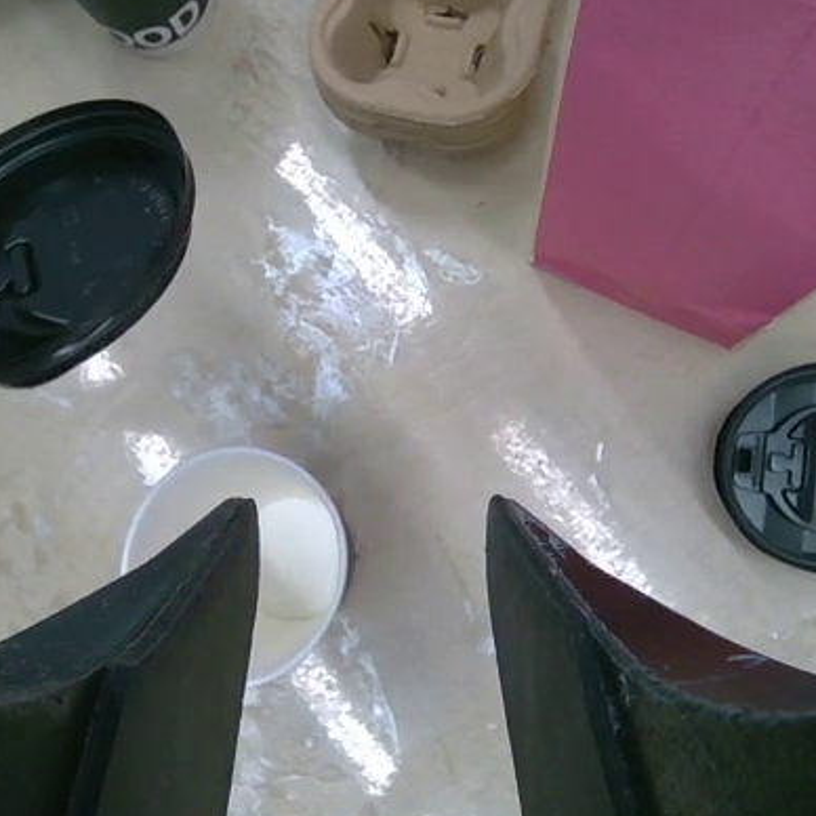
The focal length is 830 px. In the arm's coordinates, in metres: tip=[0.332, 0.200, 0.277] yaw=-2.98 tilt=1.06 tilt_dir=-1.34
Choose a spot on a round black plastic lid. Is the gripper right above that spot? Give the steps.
Round black plastic lid: pixel (55, 234)
Spot straight below the gripper: (445, 550)
Error right in the image ~ -0.094 m
Error up in the image ~ 0.081 m
Image right, in the arm's axes = (cos(yaw), sin(yaw)) = (cos(-2.98), sin(-2.98)) = (-0.987, -0.161)
Image up, in the arm's axes = (-sin(yaw), cos(yaw)) = (0.161, -0.987)
Move = error right * image right + error up * image up = -0.094 * (-0.987, -0.161) + 0.081 * (0.161, -0.987) = (0.106, -0.065) m
New position = tip + move = (0.332, 0.200) + (0.106, -0.065) = (0.438, 0.135) m
Length of the move = sqrt(0.106**2 + (-0.065)**2) = 0.124 m
Lined up (within 0.02 m)? 0.124 >= 0.02, so no
